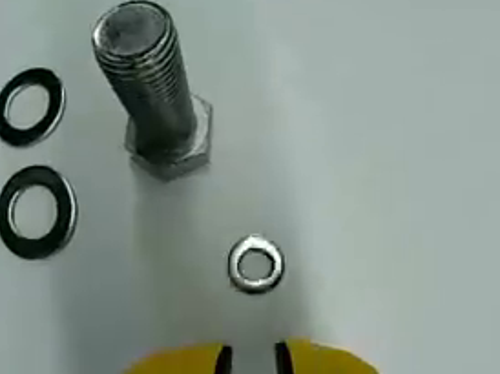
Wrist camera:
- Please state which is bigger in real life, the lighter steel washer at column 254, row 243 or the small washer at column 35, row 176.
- the small washer
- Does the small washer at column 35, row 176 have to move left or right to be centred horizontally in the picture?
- right
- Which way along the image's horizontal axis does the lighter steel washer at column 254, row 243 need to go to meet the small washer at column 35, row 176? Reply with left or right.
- left
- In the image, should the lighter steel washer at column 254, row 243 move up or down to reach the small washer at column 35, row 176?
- up
